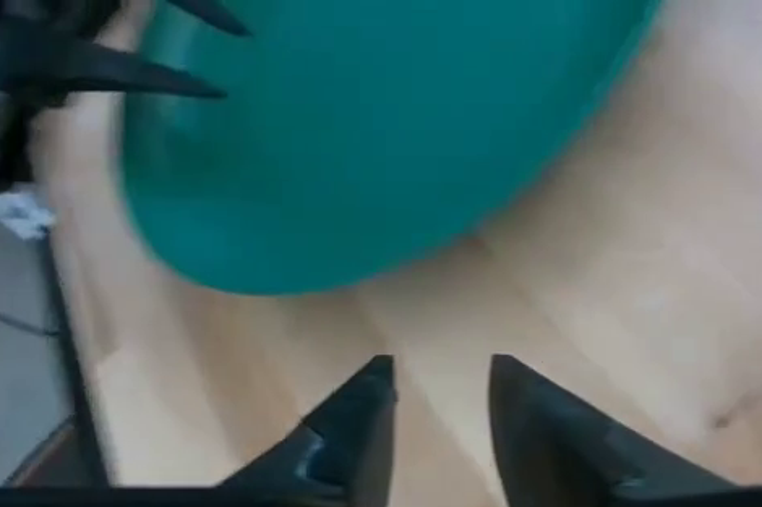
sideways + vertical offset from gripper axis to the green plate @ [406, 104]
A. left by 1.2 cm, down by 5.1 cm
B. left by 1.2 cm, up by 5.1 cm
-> B
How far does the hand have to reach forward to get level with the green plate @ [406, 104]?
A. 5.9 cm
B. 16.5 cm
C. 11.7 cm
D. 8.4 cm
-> C
